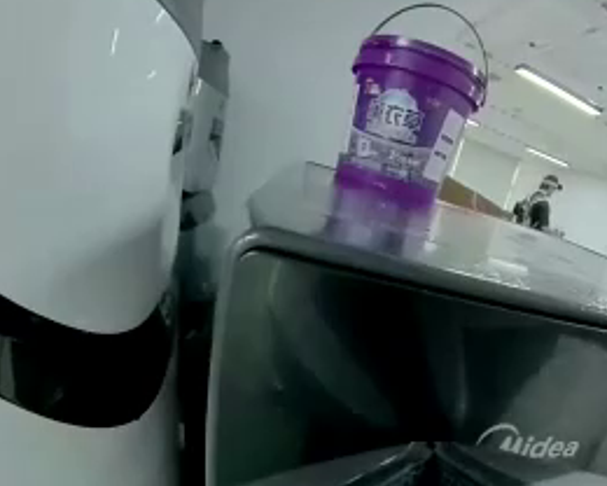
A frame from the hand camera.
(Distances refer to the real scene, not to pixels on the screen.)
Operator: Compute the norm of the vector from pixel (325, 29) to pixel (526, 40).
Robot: 2.60 meters
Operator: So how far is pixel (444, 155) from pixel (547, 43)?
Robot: 3.41 meters
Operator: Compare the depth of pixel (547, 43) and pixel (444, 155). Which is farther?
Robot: Pixel (547, 43)
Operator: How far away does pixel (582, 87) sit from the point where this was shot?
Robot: 2.86 meters
